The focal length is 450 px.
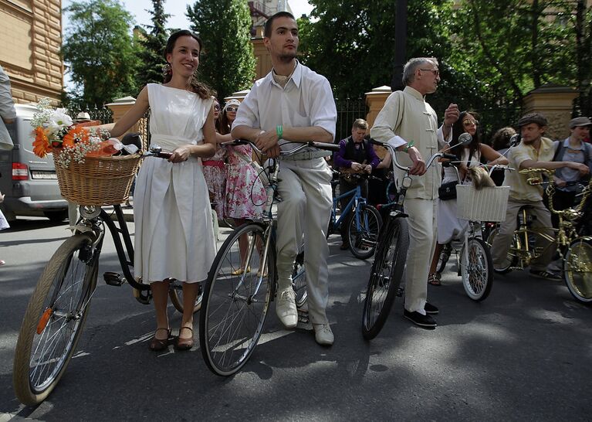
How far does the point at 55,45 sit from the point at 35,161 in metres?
19.8

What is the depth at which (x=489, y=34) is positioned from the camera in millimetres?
12492

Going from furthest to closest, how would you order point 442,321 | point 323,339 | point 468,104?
point 468,104, point 442,321, point 323,339

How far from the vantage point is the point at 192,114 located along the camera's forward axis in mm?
2900

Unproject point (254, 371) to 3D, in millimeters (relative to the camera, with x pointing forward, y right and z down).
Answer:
(2703, -249, 956)

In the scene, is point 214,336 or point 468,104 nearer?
point 214,336

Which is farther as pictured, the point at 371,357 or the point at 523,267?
the point at 523,267

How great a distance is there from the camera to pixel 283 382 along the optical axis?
2564 millimetres

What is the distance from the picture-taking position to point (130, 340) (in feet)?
10.3

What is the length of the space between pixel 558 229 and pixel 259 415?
407 centimetres

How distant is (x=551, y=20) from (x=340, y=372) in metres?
12.1

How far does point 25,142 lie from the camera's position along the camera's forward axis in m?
8.15

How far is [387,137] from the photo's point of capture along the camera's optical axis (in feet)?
11.0

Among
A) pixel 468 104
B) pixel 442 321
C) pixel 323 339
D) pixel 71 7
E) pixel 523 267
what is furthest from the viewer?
pixel 71 7

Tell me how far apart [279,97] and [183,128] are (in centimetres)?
69

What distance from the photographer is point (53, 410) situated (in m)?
2.21

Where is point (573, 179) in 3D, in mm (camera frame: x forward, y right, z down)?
(5258, 3228, -363)

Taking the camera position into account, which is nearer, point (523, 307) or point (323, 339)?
point (323, 339)

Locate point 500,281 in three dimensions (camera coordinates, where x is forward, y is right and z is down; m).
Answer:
(5.15, 2.33, 0.80)

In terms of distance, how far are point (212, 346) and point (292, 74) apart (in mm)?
1784

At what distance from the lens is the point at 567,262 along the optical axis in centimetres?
443

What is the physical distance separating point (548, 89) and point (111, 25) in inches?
1200

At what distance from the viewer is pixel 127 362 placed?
2.77 metres
